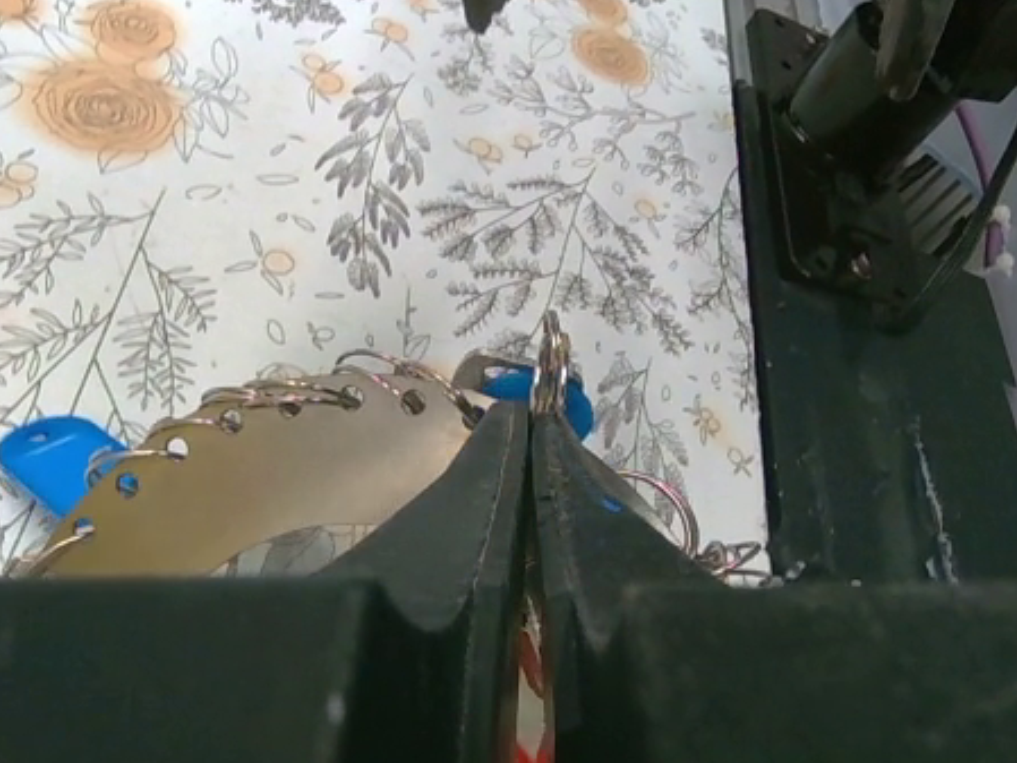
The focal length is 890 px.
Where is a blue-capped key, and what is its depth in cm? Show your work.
Pixel: (48, 451)
Endpoints: (23, 490), (84, 420)
Size in pixels = sqrt((84 - 23)^2 + (490 - 420)^2) = 93 px
Physical size ≈ 2.0 cm
Depth = focal length * physical size / size in pixels = 890 * 2.0 / 93 = 19.1 cm
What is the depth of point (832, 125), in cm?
39.8
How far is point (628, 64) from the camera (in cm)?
40.9
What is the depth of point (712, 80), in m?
0.43
